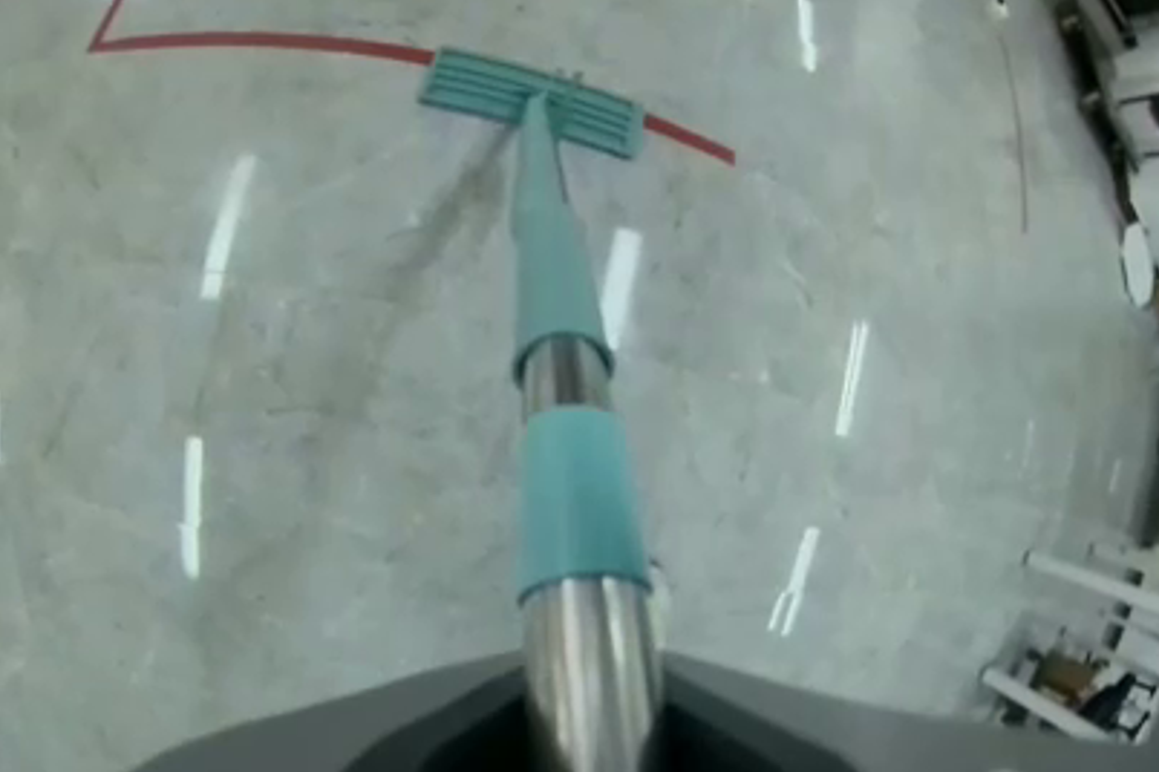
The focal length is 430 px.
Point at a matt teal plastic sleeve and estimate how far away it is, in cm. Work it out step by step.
Position in the image: (583, 496)
Opposite edges: (523, 504), (632, 496)
Apparent size = sqrt((632 - 523)^2 + (504 - 496)^2) = 109 px
Physical size ≈ 2.3 cm
Depth = focal length * physical size / apparent size = 430 * 2.3 / 109 = 9.1 cm
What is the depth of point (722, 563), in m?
0.746
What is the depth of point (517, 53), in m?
0.521
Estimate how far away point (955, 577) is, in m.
0.965
